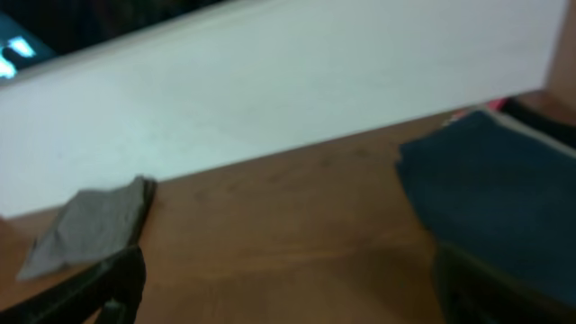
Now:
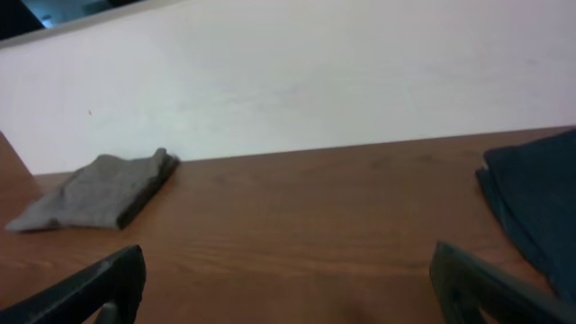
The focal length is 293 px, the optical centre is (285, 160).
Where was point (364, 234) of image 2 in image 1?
[323, 226]
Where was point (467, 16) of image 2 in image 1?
[375, 42]
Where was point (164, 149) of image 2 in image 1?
[141, 176]
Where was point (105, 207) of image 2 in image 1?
[107, 242]
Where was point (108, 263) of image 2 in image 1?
on the gripper
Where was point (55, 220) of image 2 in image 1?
[66, 263]
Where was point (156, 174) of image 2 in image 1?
[142, 201]
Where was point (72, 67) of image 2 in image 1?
[32, 119]
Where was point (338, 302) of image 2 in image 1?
[313, 281]
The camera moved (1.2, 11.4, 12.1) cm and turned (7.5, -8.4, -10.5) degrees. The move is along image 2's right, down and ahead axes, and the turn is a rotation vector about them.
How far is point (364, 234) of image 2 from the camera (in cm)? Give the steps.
In image 1: (323, 226)
Lens distortion: small
With the camera's turn undone = (323, 226) rotated by (-7.5, 8.4, 10.5) degrees = (353, 281)
Disparity in y = 281 - 234 = 47 px
Pixels from centre = 281 - 160 = 121 px
Depth = (focal length * move down - pixels from centre * move ahead) / disparity = (293 * 11.4 - 121 * 12.1) / 47 = (3340.2 - 1464.1) / 47 = 1876.1 / 47 = 39.9 cm
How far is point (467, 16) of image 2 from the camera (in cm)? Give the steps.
In image 1: (375, 42)
Lens distortion: small
With the camera's turn undone = (375, 42) rotated by (-7.5, 8.4, 10.5) degrees = (437, 101)
Disparity in y = 101 - 16 = 85 px
Pixels from centre = 101 - 160 = -59 px
Depth = (focal length * move down - pixels from centre * move ahead) / disparity = (293 * 11.4 - (-59) * 12.1) / 85 = (3340.2 - (-713.9)) / 85 = 4054.1 / 85 = 47.7 cm
